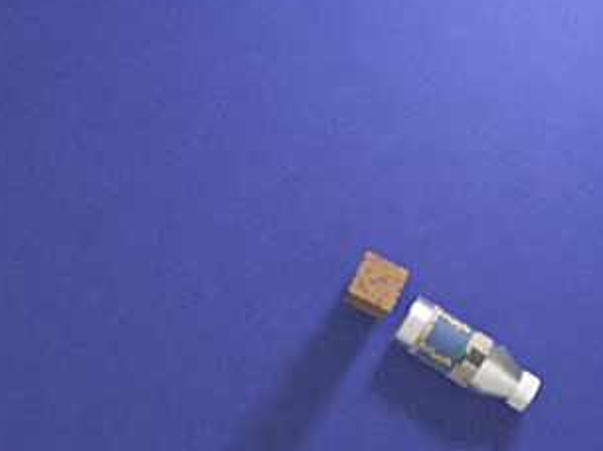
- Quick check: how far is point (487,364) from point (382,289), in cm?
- 13.6 cm.
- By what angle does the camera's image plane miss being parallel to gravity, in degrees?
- 82°.
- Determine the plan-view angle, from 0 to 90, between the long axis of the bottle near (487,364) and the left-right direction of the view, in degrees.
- 32°.
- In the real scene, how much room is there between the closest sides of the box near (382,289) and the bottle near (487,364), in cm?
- 1.7 cm.
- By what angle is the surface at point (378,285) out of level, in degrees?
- 0°.
